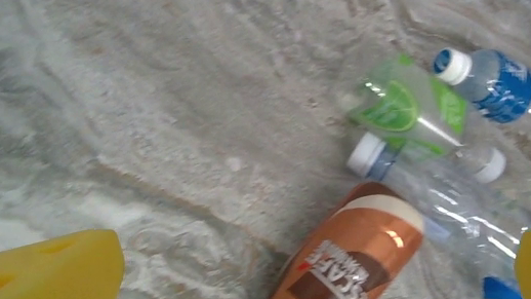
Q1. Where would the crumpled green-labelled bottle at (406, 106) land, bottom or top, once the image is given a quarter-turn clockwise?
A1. Bottom

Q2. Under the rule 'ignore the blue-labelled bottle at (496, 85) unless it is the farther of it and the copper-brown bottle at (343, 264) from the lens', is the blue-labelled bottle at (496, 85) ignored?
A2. No

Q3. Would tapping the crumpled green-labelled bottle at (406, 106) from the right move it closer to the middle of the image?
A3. Yes

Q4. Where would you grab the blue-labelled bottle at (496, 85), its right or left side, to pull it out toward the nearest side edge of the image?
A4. Right

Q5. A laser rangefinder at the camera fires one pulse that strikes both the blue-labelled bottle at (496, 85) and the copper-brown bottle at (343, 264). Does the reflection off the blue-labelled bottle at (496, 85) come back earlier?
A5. No

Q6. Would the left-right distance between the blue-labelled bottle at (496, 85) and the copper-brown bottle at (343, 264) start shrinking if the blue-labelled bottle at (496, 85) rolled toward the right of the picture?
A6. No

